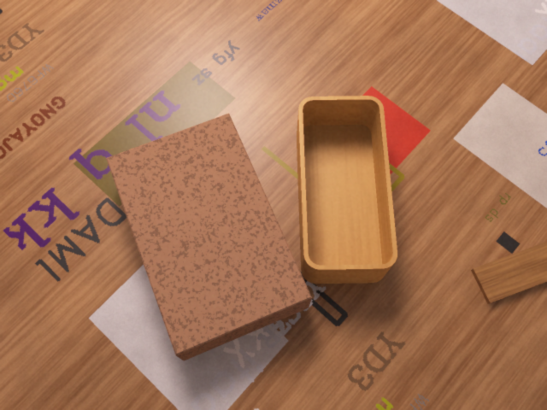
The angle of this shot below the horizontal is 69 deg.
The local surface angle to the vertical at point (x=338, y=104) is 0 deg.
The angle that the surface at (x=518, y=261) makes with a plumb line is 90 deg.
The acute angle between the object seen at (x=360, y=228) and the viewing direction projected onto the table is 1 deg.
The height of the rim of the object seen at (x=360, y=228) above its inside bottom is 4cm.
